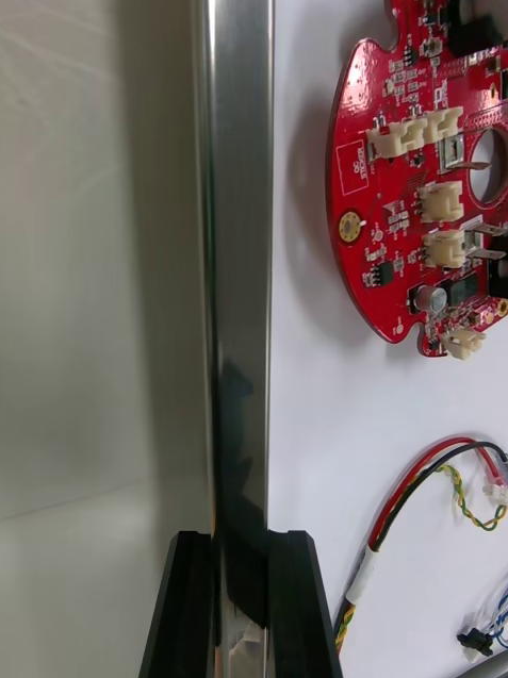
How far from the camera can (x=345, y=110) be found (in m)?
0.106

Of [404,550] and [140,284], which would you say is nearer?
[140,284]

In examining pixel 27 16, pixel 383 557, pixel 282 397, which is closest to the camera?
pixel 27 16

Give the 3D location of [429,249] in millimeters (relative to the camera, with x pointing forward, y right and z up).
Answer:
(133, 55, 28)

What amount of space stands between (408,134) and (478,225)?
50mm

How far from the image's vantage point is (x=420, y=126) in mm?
109

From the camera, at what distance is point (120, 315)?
0.342ft

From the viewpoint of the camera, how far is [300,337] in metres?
0.134

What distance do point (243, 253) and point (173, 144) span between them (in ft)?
0.131

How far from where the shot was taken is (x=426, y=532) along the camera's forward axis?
0.659ft

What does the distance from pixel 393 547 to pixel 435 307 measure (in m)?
0.119

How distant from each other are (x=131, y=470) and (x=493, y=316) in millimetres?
135

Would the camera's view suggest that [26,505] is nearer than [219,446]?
No

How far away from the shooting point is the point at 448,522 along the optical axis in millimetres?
206

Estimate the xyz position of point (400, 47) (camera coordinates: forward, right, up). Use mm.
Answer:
(108, 38, 75)

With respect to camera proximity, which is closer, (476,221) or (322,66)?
(322,66)

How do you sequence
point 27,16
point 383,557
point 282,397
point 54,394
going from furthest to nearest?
point 383,557, point 282,397, point 54,394, point 27,16

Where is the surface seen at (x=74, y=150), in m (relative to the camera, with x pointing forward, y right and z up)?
(0.089, -0.039, 0.041)

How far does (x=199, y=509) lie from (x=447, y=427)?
115mm

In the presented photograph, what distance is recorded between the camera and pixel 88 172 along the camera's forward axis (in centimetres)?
9.2

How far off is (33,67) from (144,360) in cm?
6.8

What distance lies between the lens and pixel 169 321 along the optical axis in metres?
0.110

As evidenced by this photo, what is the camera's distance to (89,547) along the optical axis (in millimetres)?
120
